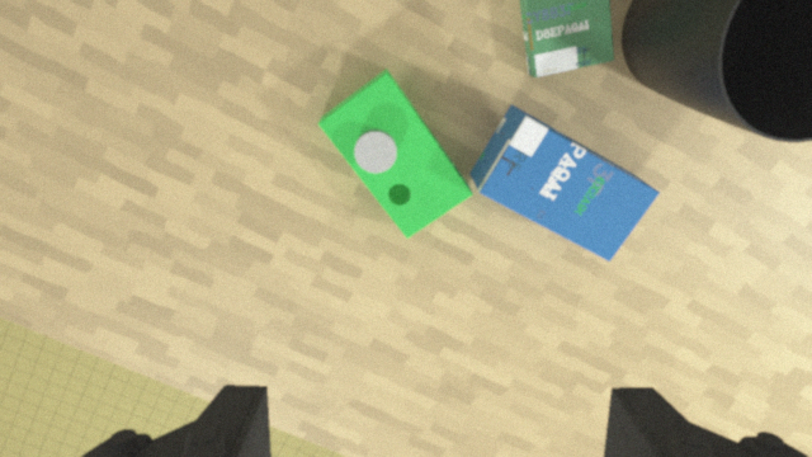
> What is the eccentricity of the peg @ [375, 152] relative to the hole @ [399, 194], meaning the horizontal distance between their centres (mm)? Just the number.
30
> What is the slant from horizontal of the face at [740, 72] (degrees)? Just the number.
87
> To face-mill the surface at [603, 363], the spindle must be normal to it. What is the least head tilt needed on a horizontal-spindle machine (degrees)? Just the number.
90
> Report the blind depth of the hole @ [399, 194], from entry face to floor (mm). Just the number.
10
